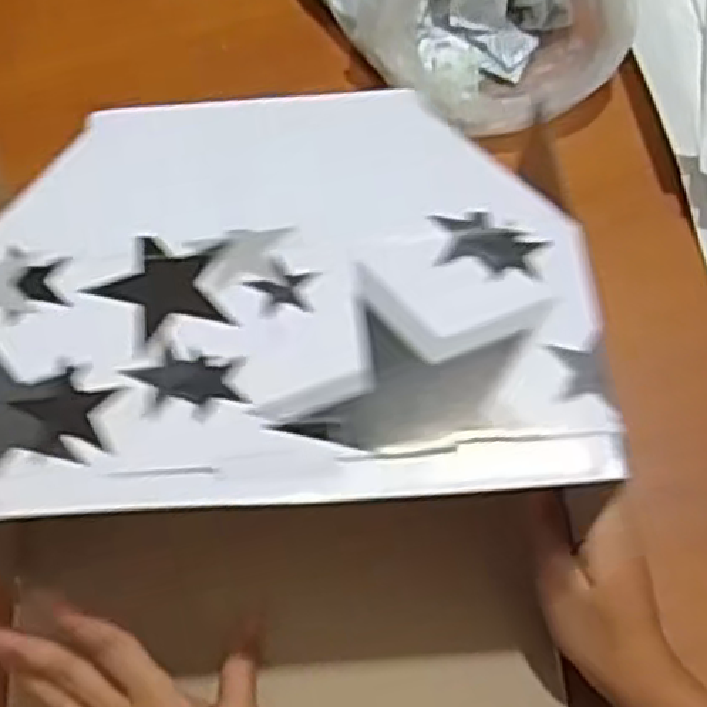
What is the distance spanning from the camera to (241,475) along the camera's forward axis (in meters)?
0.409

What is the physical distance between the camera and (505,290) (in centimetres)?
44.4

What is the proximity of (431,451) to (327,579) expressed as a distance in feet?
0.434

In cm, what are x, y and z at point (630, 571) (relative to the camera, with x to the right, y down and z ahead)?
(12.7, 10.0, 47.8)

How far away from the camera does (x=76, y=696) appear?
18.36 inches

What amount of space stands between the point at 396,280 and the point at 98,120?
0.163m

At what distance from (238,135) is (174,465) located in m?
0.163

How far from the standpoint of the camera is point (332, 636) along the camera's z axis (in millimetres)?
514

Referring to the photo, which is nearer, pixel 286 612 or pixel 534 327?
pixel 534 327

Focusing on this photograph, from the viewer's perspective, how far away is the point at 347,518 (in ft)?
1.699

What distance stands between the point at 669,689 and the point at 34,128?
502 mm

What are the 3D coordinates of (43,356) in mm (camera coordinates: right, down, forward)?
(-131, 1, 428)

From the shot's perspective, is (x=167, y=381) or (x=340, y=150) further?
(x=340, y=150)

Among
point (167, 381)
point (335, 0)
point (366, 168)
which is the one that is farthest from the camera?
point (335, 0)

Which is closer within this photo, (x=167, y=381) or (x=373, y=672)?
(x=167, y=381)

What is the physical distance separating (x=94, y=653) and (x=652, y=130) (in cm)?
43.9

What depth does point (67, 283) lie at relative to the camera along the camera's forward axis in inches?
17.53

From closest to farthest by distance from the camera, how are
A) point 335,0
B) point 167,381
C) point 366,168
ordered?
point 167,381 → point 366,168 → point 335,0

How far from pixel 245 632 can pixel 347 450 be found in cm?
15.2

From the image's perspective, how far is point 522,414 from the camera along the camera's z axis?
0.419 metres

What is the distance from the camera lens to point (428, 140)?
1.574 feet

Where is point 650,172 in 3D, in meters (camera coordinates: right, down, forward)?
(0.182, -0.111, 0.643)

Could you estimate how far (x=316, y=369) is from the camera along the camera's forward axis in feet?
1.404
